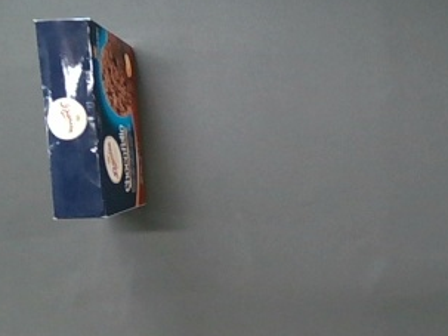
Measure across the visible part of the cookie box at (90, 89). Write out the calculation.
Real size ≈ 15.1 cm
Edge pixels: (83, 18), (103, 217)
Apparent size = √((103 - 83)² + (217 - 18)²) = 200 px
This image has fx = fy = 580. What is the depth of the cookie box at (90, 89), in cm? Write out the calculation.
Depth = focal length × real size / apparent size = 580 × 15.1 / 200 = 43.8 cm
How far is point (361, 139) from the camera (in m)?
0.555
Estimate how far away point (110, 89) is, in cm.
47.7
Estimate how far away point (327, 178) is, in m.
0.560
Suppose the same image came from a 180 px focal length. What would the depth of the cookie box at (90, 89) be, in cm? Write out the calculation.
Depth = focal length × real size / apparent size = 180 × 15.1 / 200 = 13.6 cm
